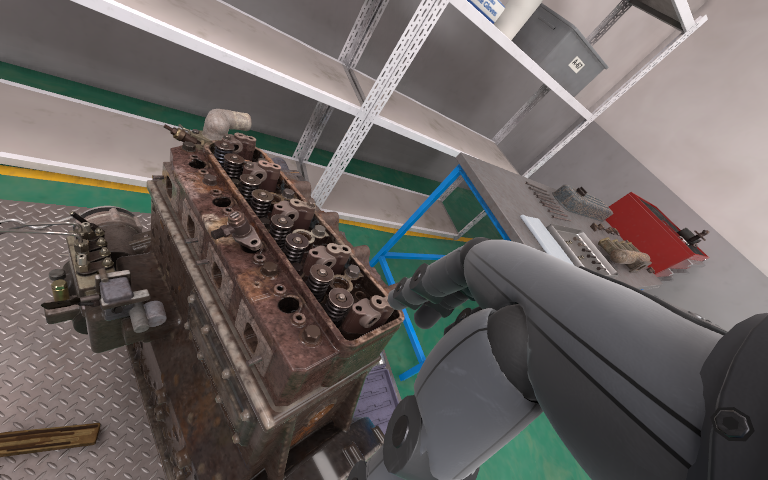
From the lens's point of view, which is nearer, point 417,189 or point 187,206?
point 187,206

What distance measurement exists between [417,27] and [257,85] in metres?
0.97

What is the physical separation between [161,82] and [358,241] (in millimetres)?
1210

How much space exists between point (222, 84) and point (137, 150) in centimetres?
54.9

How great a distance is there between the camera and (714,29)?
7.028 ft

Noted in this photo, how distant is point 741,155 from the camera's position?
6.589 feet

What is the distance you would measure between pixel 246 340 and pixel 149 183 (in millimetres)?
430

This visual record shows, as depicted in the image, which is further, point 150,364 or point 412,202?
point 412,202

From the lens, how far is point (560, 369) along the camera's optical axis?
61mm

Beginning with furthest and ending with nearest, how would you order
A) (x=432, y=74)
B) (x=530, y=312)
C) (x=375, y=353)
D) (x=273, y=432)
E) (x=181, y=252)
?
(x=432, y=74), (x=181, y=252), (x=375, y=353), (x=273, y=432), (x=530, y=312)

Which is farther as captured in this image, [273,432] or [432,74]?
[432,74]

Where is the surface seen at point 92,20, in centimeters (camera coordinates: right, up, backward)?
(-114.3, 86.1, -120.4)

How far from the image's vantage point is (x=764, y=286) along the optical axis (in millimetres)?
1898

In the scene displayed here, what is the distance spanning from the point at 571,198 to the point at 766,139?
1661mm

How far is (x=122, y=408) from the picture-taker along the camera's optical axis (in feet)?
2.63

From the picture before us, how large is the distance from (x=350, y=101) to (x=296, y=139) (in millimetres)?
860

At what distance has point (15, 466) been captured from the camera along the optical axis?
66.1 cm

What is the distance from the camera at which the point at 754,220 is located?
1949 mm

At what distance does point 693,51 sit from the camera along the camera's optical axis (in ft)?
7.28

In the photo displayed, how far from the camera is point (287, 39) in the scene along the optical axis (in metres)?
1.25

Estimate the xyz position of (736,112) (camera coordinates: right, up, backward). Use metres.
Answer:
(2.338, 0.846, -2.037)

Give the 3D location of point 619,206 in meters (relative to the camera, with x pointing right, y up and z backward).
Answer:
(1.444, 0.205, -1.883)

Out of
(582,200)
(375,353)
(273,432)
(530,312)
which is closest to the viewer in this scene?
(530,312)
